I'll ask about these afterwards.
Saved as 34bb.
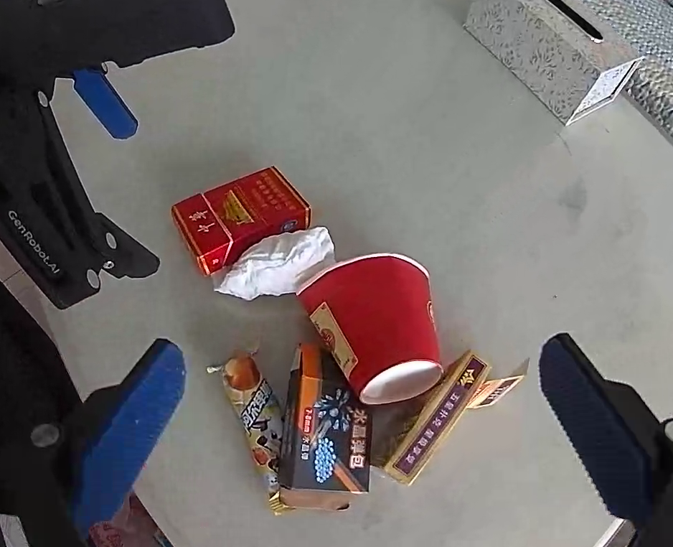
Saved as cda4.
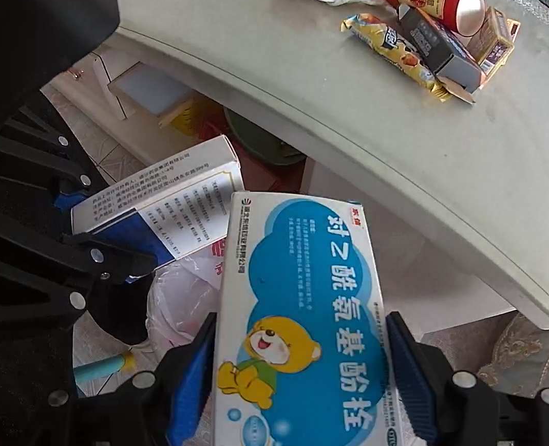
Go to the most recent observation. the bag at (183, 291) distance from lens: 39.6 cm.
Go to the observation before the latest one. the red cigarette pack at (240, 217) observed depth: 30.0 cm.
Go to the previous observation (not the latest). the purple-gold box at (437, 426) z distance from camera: 23.4 cm.
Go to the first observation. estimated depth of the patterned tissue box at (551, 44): 37.4 cm.
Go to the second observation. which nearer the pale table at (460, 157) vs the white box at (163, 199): The white box.
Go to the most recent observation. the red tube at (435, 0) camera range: 20.1 cm.
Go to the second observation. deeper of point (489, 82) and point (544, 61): Point (544, 61).
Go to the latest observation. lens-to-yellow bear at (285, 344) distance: 9.6 cm.
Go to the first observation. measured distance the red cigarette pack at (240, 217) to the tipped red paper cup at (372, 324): 12.0 cm.
